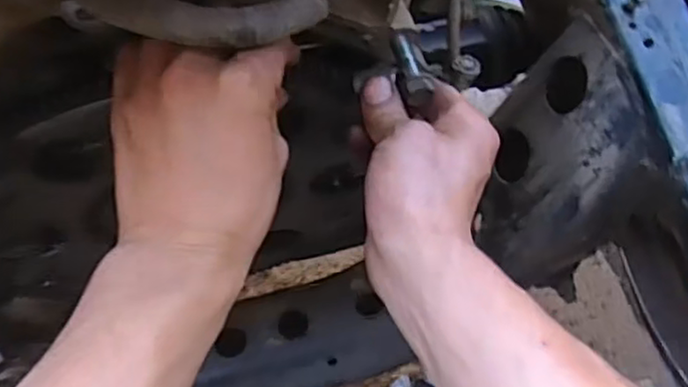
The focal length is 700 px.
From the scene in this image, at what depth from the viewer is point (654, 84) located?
0.528 m

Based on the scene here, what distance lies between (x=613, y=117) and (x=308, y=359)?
377 millimetres

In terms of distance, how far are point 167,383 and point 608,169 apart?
0.425m

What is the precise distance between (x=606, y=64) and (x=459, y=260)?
322 mm

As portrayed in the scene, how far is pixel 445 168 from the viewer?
348mm

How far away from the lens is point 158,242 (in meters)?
0.297

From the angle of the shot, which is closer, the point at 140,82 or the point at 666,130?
the point at 140,82

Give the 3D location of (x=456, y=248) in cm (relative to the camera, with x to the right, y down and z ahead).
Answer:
(5.3, 2.5, 32.4)

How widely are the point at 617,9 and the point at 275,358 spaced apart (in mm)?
462

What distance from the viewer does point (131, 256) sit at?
296 mm

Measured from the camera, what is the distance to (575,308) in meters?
1.095

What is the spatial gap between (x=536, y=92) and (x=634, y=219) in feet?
0.465

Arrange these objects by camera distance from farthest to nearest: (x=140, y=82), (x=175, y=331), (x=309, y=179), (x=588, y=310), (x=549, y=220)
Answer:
(x=588, y=310), (x=549, y=220), (x=309, y=179), (x=140, y=82), (x=175, y=331)

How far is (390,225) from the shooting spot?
1.122 ft

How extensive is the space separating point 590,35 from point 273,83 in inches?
14.37

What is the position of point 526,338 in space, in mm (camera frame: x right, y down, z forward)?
(75, 59, 286)

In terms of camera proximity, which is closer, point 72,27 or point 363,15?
point 72,27

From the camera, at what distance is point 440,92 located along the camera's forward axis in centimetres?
40.1

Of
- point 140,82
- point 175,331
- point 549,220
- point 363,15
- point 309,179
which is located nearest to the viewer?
point 175,331

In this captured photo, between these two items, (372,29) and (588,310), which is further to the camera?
(588,310)

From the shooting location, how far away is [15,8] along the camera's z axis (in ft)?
1.066

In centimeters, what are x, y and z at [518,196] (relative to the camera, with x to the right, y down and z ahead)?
(16.6, 0.2, 65.2)

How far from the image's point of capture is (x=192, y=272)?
0.288 metres
